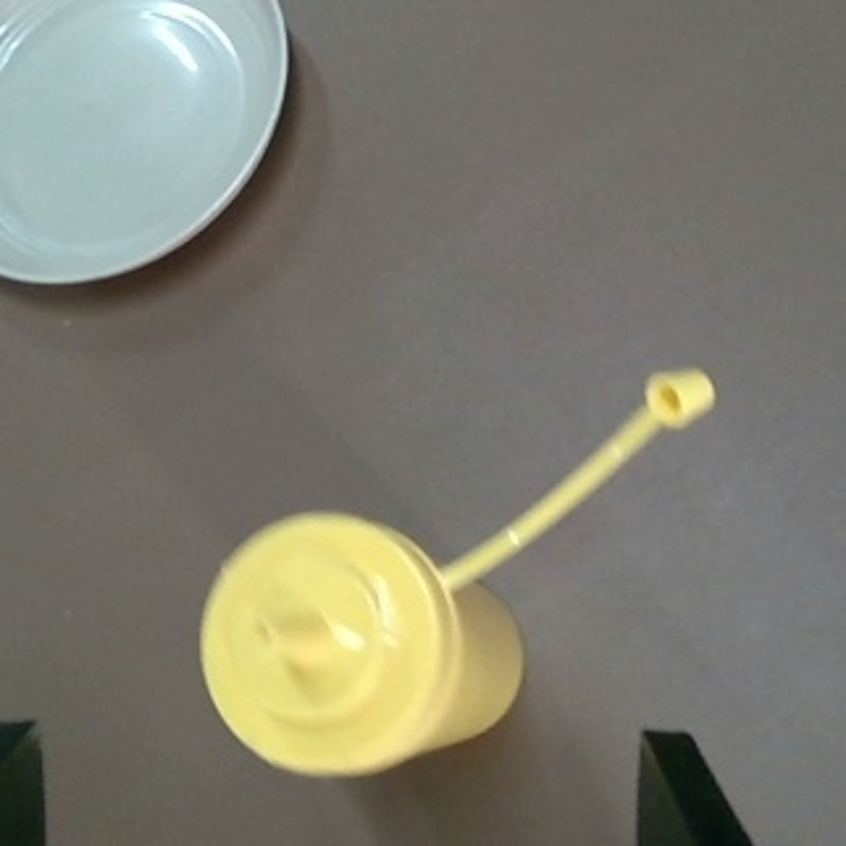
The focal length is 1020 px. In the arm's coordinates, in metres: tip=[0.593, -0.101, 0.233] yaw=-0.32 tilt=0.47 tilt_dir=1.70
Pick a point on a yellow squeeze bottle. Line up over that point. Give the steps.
Yellow squeeze bottle: pixel (345, 650)
Spot straight below the gripper: (436, 736)
Error right in the image: about -0.020 m
Error up in the image: about 0.020 m
Image right, in the arm's axes = (cos(yaw), sin(yaw)) = (cos(-0.32), sin(-0.32)) = (0.949, -0.315)
Image up, in the arm's axes = (-sin(yaw), cos(yaw)) = (0.315, 0.949)
Move = error right * image right + error up * image up = -0.020 * (0.949, -0.315) + 0.020 * (0.315, 0.949) = (-0.013, 0.025) m
Goal = tip + move = (0.593, -0.101) + (-0.013, 0.025) = (0.580, -0.076) m
Distance to move = sqrt((-0.013)^2 + 0.025^2) = 0.028 m
Already lined up (within 0.02 m)? 0.028 >= 0.02, so no
